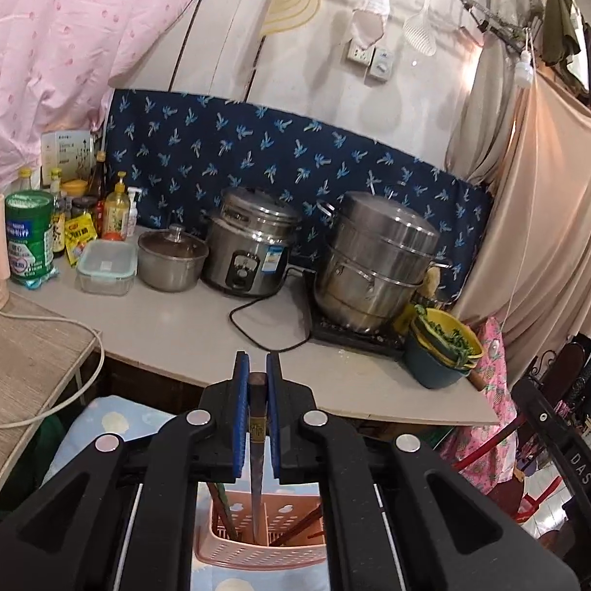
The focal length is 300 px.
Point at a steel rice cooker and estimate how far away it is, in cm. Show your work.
Location: (249, 248)
Edge pixels: (208, 231), (288, 257)
Apparent size = sqrt((288 - 208)^2 + (257 - 231)^2) = 84 px
True size: about 22.3 cm
Depth = focal length * true size / apparent size = 300 * 22.3 / 84 = 79.6 cm
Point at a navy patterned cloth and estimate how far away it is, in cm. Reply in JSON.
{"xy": [295, 150], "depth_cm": 88.0}
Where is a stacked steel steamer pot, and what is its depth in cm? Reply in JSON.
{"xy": [378, 263], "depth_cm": 64.2}
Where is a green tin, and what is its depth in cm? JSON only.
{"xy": [29, 237], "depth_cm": 50.8}
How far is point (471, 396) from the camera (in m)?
0.67
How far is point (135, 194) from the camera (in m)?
0.95
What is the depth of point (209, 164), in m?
0.93
